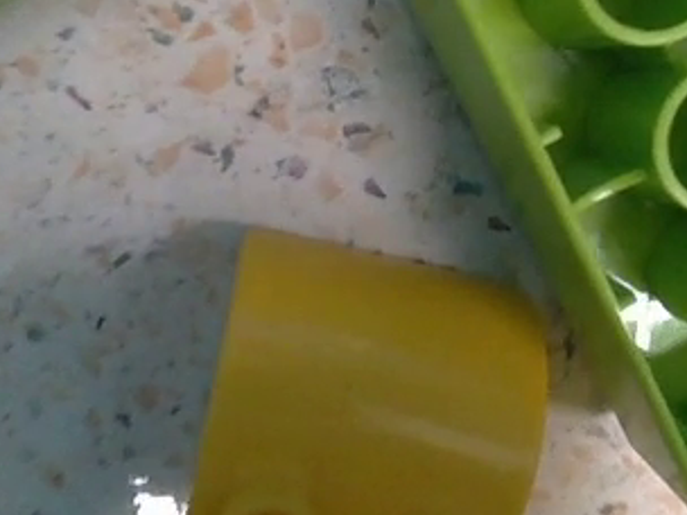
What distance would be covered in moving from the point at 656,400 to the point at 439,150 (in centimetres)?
3.3

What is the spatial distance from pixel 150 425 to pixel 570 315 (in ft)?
0.158

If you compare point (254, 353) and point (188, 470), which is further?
point (188, 470)

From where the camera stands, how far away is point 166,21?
0.089 meters

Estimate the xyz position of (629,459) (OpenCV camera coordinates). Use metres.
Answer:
(0.033, 0.024, 0.105)

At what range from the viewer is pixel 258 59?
0.299ft

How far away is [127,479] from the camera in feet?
0.328

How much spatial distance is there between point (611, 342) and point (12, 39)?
66 millimetres

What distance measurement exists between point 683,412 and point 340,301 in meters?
0.041

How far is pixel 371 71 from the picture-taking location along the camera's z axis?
0.092 meters

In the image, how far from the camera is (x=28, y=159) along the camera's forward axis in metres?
0.091

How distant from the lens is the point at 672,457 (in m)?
0.084

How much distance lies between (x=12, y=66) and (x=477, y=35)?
0.157ft

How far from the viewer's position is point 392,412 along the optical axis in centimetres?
8.0

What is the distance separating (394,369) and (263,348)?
12 mm

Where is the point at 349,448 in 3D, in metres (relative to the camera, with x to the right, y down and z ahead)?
(0.000, 0.017, 0.080)

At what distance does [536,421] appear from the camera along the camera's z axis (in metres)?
0.083

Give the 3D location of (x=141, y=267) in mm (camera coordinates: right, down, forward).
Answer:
(-22, 1, 95)

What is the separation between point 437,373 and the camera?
0.271ft
